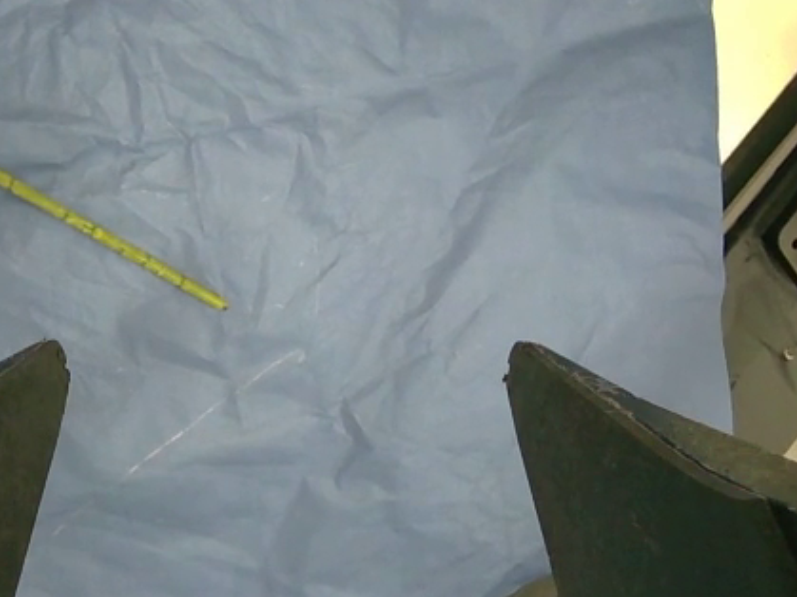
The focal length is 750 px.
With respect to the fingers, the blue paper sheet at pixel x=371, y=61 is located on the right.
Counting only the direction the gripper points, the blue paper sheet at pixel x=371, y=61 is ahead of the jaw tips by 7 in.
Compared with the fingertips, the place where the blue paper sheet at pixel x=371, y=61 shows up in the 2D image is higher.
